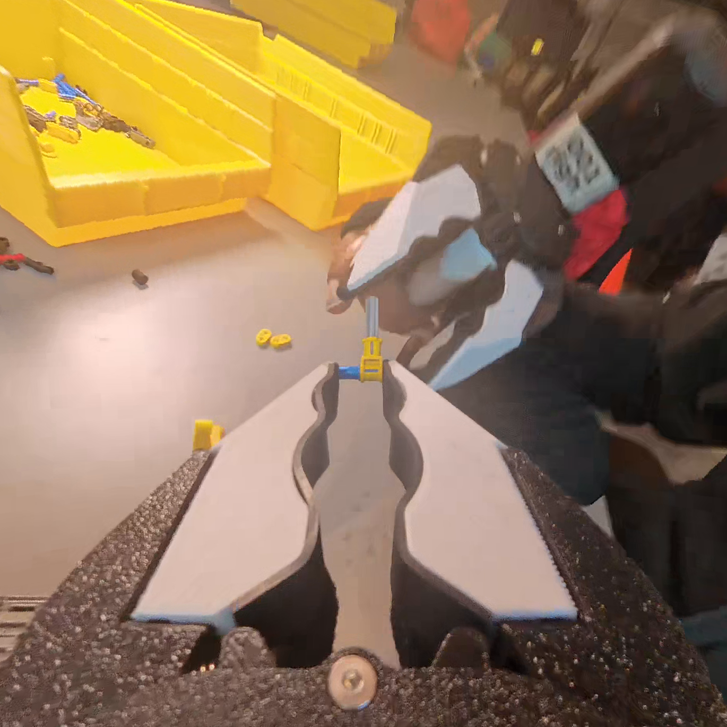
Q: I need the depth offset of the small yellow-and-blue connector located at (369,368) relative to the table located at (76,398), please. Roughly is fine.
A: roughly -7 cm
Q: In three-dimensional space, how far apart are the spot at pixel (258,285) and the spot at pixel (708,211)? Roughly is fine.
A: roughly 381 cm
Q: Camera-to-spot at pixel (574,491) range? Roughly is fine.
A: roughly 29 cm
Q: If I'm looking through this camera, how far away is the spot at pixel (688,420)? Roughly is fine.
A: roughly 36 cm
